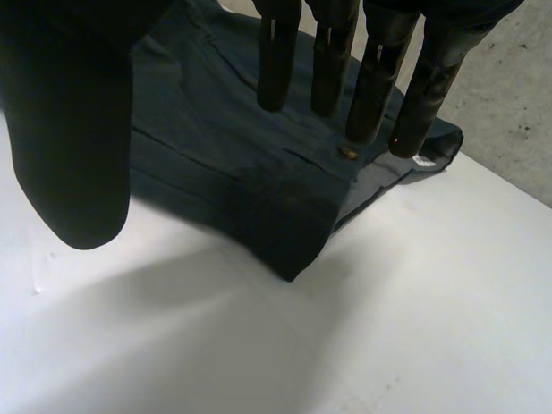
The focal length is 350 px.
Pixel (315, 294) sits 17.5 centimetres from the camera.
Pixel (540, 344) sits 22.0 centimetres from the camera.
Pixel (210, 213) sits 18.8 centimetres from the camera.
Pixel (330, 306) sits 17.3 centimetres from the camera.
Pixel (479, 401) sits 16.5 centimetres from the camera.
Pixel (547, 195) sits 53.0 centimetres from the camera.
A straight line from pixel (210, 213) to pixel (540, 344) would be 21.8 centimetres long.
